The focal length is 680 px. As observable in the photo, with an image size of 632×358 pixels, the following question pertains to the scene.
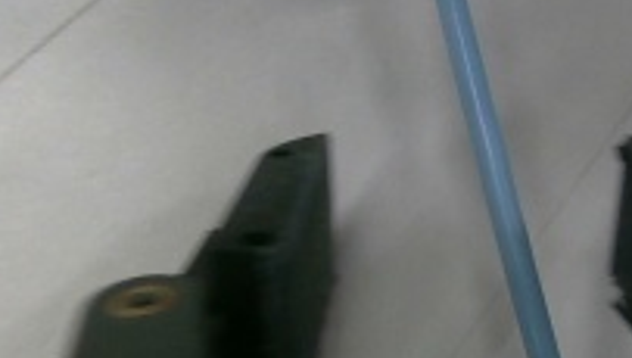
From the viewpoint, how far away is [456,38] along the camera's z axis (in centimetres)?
13.5

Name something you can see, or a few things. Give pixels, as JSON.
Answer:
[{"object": "blue hanger", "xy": [505, 235]}]

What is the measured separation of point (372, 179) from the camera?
0.402ft

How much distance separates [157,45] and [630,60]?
3.69 inches

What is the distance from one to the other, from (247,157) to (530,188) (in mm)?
52

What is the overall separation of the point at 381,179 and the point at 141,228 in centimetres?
4.2

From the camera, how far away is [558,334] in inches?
4.42

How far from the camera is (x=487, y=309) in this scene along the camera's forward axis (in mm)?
114

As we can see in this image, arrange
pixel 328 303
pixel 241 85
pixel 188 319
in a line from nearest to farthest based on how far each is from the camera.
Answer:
1. pixel 188 319
2. pixel 328 303
3. pixel 241 85

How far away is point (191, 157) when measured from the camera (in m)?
0.123

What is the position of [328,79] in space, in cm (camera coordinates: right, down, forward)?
(0.3, -1.8, 13.0)

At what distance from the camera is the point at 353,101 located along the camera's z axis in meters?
0.129

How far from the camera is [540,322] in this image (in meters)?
0.112

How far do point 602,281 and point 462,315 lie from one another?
0.028 meters

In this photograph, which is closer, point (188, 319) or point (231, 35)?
point (188, 319)

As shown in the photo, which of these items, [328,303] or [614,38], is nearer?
[328,303]

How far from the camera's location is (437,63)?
133 mm

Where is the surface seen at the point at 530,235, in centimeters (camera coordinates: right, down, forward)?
(4.0, 1.0, 11.9)
